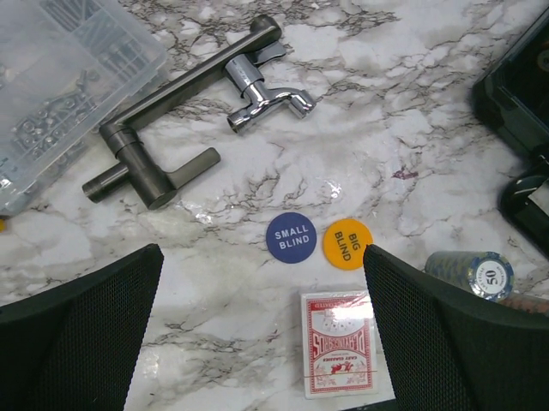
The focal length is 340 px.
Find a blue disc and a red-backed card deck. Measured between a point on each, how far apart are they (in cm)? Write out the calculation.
Blue disc: at (290, 235), depth ≈ 31.5 cm
Red-backed card deck: at (338, 318), depth ≈ 29.5 cm
Offset across the image ≈ 8.3 cm
Depth offset = 31.5 - 29.5 = 2.0 cm
Total distance = sqrt(offset across the image^2 + depth offset^2) = sqrt(8.3^2 + 2.0^2) = 8.5 cm
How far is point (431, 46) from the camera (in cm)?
35.7
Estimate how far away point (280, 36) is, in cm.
32.6
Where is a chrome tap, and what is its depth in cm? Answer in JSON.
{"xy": [243, 72], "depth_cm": 30.5}
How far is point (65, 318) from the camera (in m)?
0.082
